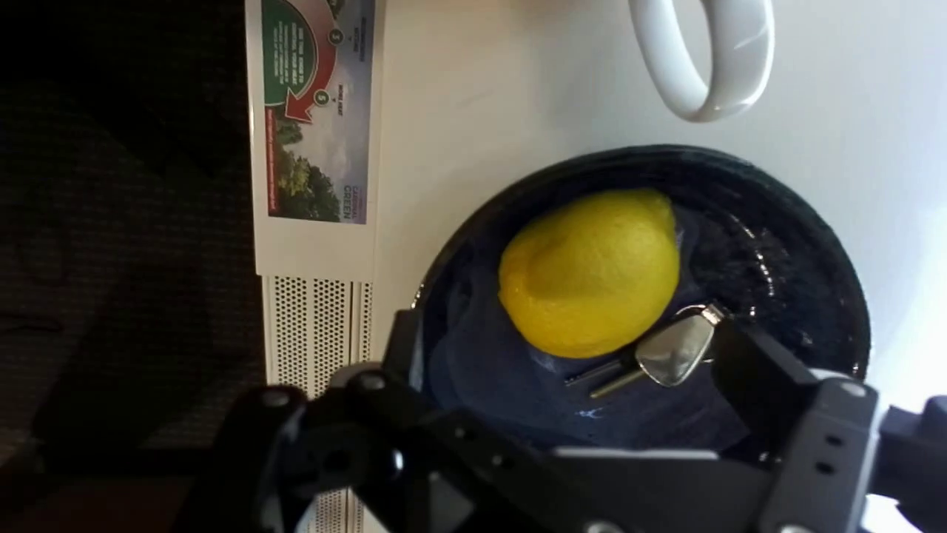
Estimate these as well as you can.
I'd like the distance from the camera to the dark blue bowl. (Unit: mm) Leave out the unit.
231
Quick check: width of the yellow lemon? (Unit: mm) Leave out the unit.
68
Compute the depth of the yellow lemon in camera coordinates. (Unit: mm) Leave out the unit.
186
